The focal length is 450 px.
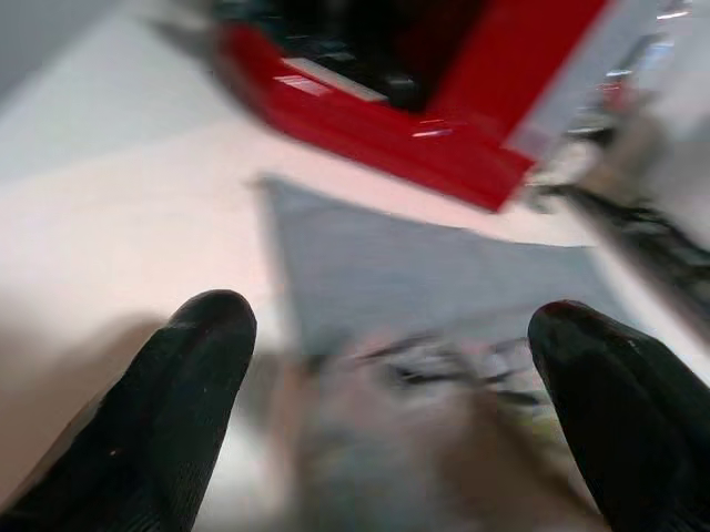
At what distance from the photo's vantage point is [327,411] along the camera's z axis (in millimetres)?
134

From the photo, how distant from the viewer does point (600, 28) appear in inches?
10.63

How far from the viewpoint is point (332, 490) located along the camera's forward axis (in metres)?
0.12

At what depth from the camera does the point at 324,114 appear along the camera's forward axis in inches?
10.68

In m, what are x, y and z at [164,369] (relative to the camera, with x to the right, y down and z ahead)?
(-0.028, 0.015, 0.066)

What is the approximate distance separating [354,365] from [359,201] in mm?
131

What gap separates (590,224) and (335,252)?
1.060 feet

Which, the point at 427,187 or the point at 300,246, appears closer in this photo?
the point at 300,246

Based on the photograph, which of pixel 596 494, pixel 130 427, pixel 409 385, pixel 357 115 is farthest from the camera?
pixel 357 115

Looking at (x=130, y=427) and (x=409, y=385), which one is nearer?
(x=130, y=427)

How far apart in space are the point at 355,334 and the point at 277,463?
0.06 m

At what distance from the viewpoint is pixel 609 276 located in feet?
1.18

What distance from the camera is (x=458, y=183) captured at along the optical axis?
0.33m

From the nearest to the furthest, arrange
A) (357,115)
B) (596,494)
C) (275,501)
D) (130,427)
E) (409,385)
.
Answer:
(130,427) < (596,494) < (275,501) < (409,385) < (357,115)

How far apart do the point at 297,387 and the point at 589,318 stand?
87 mm

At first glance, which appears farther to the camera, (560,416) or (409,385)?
(409,385)

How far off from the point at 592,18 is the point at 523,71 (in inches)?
1.80

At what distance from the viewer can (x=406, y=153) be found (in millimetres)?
303

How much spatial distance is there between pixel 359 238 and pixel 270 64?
12.2 centimetres

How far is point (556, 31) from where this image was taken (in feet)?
0.87

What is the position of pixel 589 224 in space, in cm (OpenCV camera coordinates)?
(22.1, -3.9, 43.1)

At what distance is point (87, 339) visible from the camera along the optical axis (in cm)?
12.4

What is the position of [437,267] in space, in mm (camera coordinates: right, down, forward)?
(43, 1, 246)
